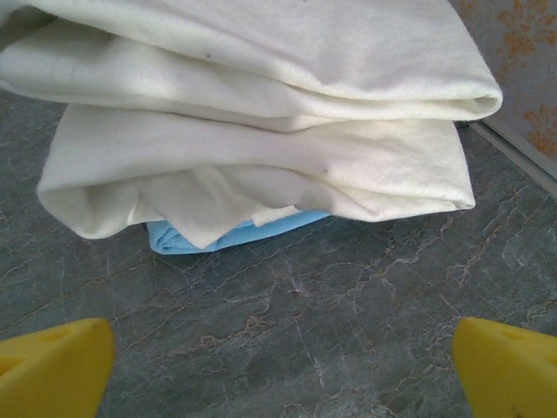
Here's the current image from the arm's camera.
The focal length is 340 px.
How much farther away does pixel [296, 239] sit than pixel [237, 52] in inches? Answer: ~2.5 inches
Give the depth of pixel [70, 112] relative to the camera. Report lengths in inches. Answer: ~5.8 inches
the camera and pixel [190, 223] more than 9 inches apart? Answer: no
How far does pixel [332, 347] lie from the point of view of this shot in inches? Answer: ~6.1 inches
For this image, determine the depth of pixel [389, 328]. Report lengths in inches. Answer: ~6.2 inches
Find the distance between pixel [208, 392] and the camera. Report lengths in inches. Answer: ~5.7 inches
